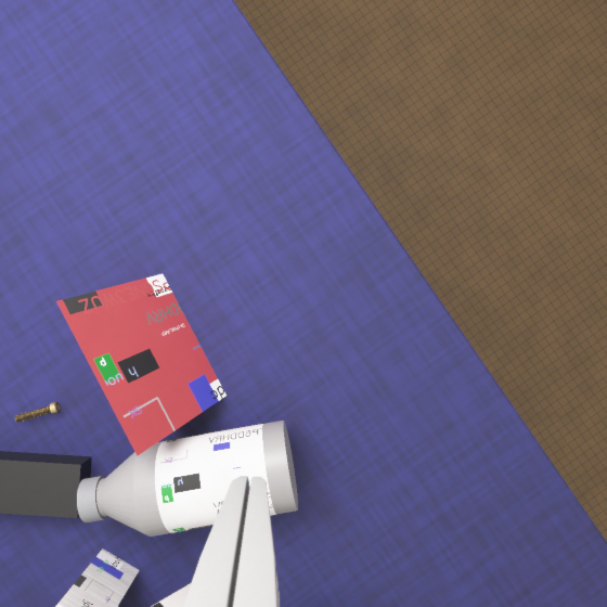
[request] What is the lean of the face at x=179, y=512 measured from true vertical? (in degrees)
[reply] 71
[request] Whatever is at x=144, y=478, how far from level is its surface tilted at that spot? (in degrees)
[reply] 30
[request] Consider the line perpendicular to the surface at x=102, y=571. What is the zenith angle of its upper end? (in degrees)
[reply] 90
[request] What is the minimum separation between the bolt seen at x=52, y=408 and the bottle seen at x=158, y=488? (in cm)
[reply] 5.6
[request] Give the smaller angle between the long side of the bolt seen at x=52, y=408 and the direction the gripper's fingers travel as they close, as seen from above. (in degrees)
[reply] 15
